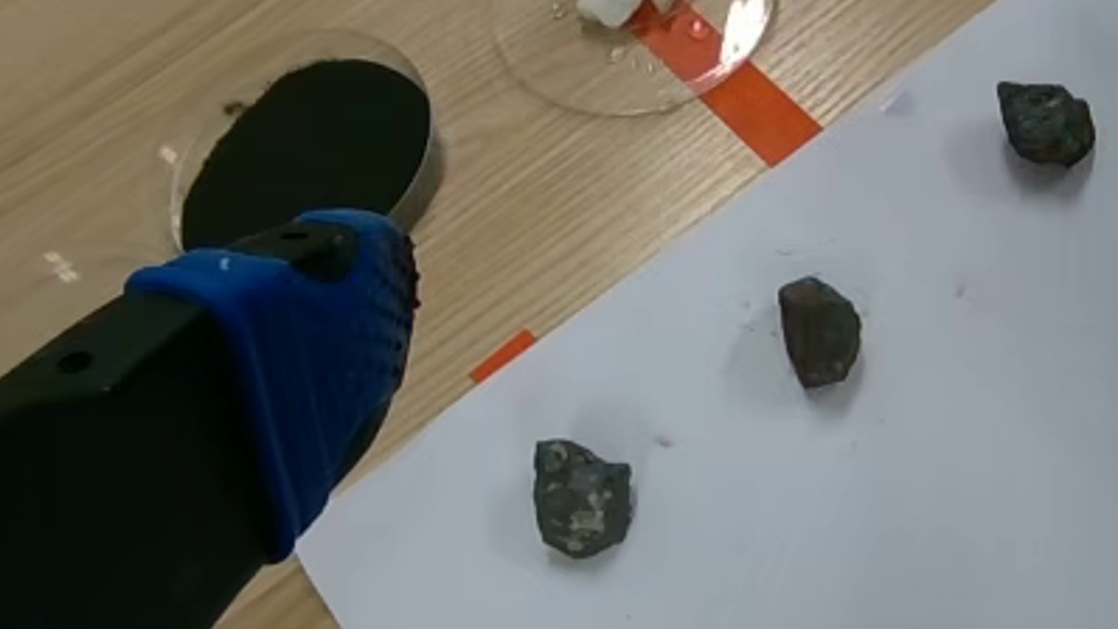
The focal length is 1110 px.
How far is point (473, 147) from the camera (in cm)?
33.2
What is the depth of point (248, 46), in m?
0.361
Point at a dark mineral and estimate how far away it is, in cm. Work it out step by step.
Pixel: (1046, 119)
Edges: (1004, 123), (1094, 128)
Size in the image = √((1094 - 1004)² + (128 - 123)²) = 90 px
Actual size ≈ 2.4 cm
Distance from the camera = focal length × actual size / size in the image = 1110 × 2.4 / 90 = 29.6 cm
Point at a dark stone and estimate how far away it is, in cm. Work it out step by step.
Pixel: (582, 492)
Edges: (584, 447), (584, 557)
Size in the image = 557 - 447 = 110 px
Actual size ≈ 2.6 cm
Distance from the camera = focal length × actual size / size in the image = 1110 × 2.6 / 110 = 26.2 cm
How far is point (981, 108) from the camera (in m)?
0.318
